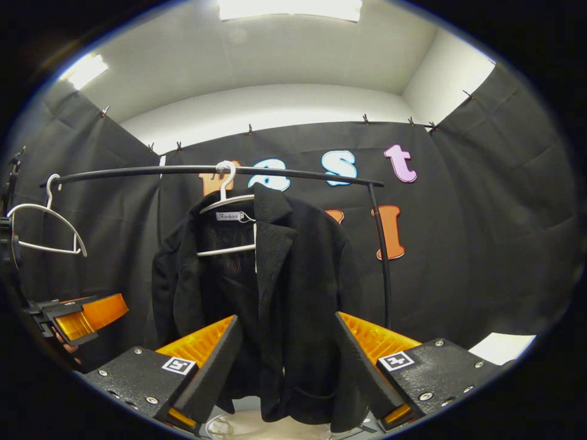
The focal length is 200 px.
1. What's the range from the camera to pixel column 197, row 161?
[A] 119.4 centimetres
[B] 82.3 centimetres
A
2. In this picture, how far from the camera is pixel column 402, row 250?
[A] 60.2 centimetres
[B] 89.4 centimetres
B
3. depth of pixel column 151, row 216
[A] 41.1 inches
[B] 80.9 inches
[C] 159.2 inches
A
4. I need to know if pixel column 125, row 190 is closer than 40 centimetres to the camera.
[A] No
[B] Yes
A
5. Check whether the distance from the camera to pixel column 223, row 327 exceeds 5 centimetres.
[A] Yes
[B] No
A
